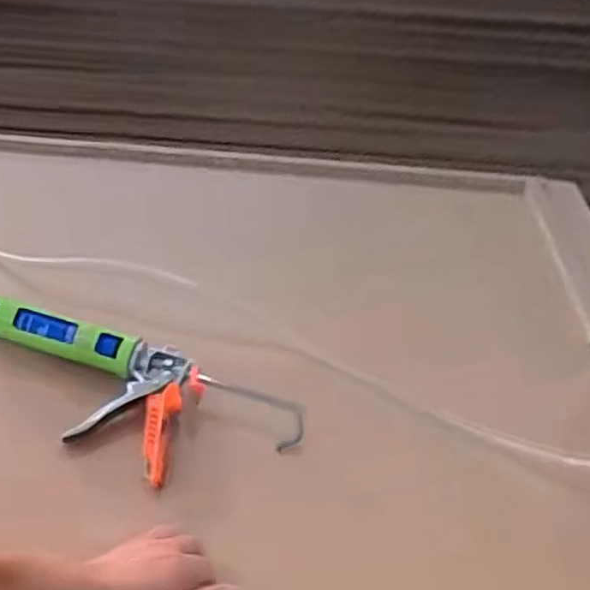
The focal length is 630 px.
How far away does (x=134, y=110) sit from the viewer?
6.328ft

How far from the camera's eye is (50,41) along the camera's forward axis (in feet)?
6.345

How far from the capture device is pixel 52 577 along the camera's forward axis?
0.399 m

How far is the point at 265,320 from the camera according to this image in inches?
34.43

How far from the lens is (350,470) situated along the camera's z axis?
2.380 ft

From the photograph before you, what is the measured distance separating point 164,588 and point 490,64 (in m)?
1.830

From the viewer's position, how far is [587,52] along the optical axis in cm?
202.2

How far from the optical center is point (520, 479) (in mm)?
731

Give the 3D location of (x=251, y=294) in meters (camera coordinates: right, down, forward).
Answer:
(-0.066, 0.007, 0.876)

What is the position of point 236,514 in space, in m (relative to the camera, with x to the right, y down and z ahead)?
(-0.066, 0.253, 0.699)

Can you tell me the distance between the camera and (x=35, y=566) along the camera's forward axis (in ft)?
1.303

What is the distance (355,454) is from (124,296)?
390 mm

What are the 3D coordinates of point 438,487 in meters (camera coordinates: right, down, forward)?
(0.149, 0.216, 0.713)

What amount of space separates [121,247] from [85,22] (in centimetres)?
125.4

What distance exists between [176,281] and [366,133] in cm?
145.8

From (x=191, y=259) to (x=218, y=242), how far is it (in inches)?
1.70

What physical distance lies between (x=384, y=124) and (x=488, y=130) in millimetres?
294

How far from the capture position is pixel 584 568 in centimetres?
69.2
